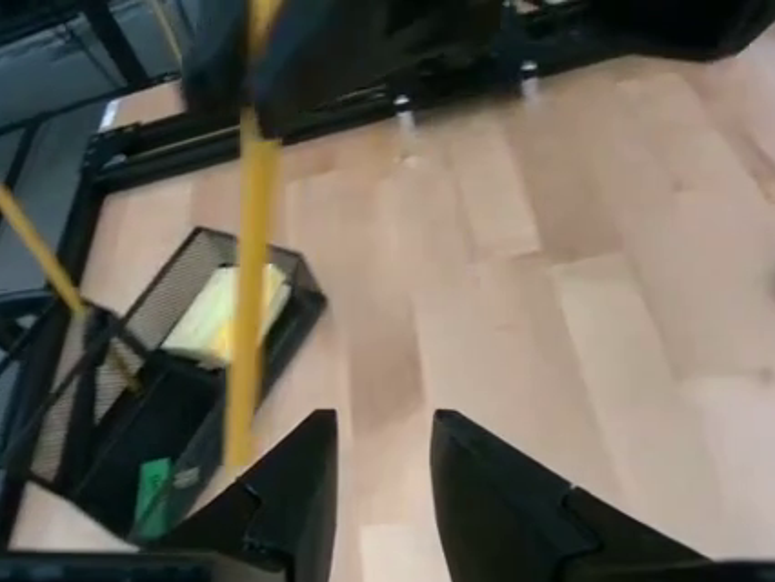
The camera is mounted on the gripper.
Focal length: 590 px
Tell me the sideways distance I'd have to cover to line up with the organizer located at <139, 393>.
Left: 14.0 cm.
what's the forward distance to the organizer located at <139, 393> from the fingertips along the gripper's axis
About 25.9 cm.
